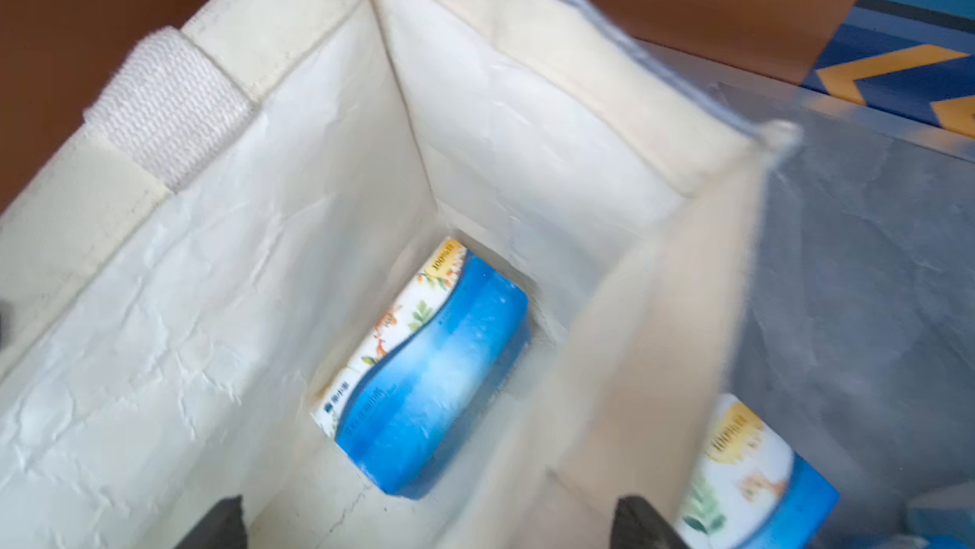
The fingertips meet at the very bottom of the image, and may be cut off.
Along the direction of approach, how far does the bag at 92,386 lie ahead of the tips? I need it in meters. 0.083 meters
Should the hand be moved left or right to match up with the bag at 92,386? Left
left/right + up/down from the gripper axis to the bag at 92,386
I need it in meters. Left by 0.126 meters; down by 0.046 meters
